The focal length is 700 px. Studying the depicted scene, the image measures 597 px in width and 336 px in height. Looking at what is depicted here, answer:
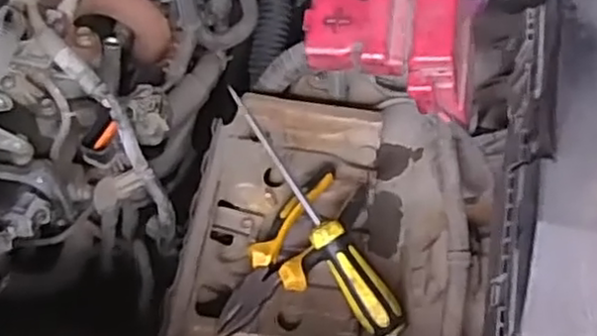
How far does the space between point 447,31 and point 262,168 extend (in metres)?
0.264

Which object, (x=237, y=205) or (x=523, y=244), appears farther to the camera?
(x=237, y=205)

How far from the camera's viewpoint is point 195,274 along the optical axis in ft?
1.947

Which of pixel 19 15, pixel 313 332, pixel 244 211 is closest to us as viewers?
pixel 19 15

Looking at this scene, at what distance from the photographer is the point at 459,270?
49.9cm

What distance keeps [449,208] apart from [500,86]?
0.145 meters

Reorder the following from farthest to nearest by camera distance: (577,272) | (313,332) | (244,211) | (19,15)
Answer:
(244,211) → (313,332) → (19,15) → (577,272)

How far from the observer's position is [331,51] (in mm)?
446

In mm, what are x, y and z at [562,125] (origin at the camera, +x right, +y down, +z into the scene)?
(148, -24, 381)

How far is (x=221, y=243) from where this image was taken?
2.005 feet

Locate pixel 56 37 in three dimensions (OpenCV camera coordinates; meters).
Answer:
(-0.168, -0.091, 0.498)

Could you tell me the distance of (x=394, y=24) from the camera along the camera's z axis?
1.464ft

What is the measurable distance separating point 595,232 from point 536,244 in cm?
3.3

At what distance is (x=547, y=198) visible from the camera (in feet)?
1.211

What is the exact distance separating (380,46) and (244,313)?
0.815 feet

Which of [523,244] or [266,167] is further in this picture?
[266,167]

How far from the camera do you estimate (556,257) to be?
0.363m

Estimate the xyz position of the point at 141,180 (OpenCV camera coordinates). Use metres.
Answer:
(-0.125, 0.010, 0.564)

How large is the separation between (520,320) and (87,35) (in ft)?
1.345

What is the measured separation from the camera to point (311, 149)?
65.6 centimetres

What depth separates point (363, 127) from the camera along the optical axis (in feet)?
2.179

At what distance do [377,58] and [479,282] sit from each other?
196 mm

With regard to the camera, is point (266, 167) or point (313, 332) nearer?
point (313, 332)
